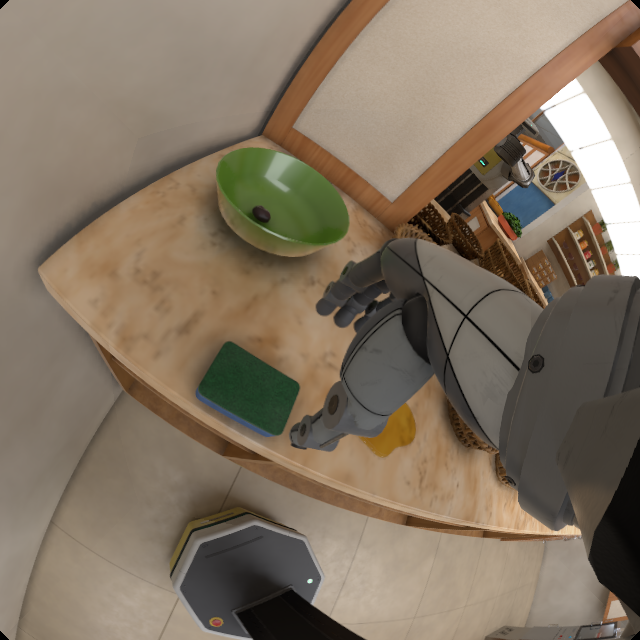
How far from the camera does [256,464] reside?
0.943m

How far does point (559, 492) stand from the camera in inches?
1.05

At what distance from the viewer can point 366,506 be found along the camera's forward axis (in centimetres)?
108.6

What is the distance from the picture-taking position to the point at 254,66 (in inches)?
12.25

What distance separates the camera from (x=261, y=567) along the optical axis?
2.057 feet

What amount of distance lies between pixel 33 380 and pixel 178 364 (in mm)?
361

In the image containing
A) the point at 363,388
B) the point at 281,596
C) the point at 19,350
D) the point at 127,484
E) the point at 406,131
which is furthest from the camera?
the point at 127,484

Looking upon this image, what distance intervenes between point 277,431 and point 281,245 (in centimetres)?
21.8

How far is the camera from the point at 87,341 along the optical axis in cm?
43.0

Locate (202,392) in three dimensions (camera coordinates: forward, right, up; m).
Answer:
(0.226, -0.108, -0.067)

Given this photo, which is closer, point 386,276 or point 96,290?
point 386,276

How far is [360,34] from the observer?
31.2 centimetres

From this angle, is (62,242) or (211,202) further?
(211,202)

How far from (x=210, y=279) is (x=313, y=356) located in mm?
166

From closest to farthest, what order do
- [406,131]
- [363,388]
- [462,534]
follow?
[363,388] → [406,131] → [462,534]

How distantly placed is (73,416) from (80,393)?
0.092m

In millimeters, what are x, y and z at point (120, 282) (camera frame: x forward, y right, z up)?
(248, -229, 43)

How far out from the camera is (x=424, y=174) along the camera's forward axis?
1.642ft

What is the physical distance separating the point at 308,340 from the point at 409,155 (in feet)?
1.493

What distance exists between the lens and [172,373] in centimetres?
24.5

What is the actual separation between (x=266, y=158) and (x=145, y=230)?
0.774 ft

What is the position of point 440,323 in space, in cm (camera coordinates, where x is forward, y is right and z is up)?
(7.1, 3.4, -0.1)

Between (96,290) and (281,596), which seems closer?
(96,290)
